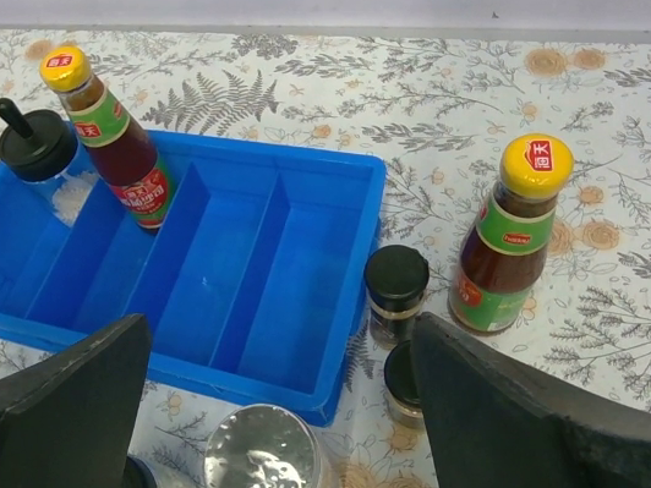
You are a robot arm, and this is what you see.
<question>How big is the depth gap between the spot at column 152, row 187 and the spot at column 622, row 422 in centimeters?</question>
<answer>36.6 centimeters</answer>
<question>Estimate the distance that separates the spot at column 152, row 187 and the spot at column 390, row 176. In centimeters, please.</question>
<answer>21.9 centimeters</answer>
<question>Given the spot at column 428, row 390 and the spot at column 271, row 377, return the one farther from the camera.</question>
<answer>The spot at column 271, row 377</answer>
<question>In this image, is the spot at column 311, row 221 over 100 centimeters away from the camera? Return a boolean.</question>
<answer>False</answer>
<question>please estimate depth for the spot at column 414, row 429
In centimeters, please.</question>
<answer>38.5 centimeters</answer>
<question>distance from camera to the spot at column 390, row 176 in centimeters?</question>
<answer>50.8 centimeters</answer>
